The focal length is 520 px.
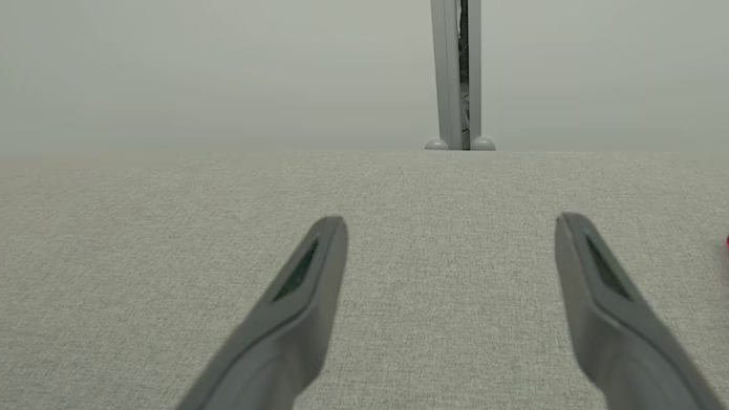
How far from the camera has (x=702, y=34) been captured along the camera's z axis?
0.629 metres

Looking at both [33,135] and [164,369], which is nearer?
[164,369]

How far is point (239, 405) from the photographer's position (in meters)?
0.069

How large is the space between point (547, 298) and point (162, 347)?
0.748ft

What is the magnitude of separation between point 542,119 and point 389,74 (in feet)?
0.798

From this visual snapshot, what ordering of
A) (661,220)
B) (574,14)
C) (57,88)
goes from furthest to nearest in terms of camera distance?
(57,88)
(574,14)
(661,220)

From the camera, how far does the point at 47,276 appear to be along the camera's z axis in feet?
1.301

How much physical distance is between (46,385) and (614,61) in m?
0.709

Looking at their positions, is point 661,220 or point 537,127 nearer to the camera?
point 661,220

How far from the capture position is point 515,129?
0.782 metres

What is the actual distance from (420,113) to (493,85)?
12.2 centimetres

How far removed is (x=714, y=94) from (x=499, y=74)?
0.310 m

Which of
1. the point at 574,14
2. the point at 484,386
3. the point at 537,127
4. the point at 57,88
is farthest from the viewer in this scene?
the point at 57,88

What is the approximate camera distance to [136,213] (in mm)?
462

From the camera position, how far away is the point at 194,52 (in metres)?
0.832

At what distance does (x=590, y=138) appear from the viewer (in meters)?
0.758

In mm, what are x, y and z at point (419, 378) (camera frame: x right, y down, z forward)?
(29, 91, 275)

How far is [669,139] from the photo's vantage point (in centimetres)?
72.3

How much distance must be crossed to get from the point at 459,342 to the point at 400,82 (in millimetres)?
555

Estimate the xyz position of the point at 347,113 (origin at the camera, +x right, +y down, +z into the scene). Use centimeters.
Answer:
(-2.6, -14.4, 82.7)

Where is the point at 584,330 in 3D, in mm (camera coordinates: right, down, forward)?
(36, 21, 81)

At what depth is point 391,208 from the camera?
417 mm

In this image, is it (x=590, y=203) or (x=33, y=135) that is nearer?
(x=590, y=203)
